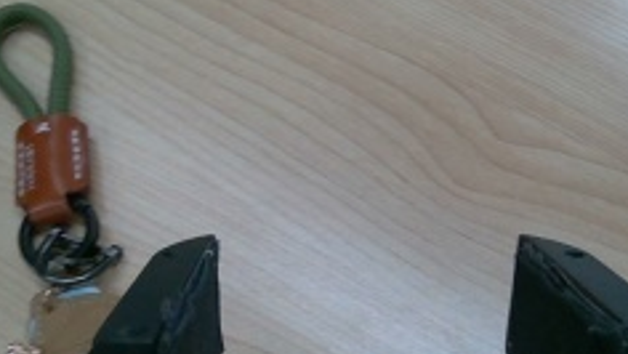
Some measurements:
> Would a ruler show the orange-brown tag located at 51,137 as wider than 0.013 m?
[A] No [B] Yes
B
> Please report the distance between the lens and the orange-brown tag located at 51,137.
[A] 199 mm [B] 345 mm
A
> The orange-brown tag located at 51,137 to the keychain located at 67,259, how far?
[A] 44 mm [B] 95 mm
A
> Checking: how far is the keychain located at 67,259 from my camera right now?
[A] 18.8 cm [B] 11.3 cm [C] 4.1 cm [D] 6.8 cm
A
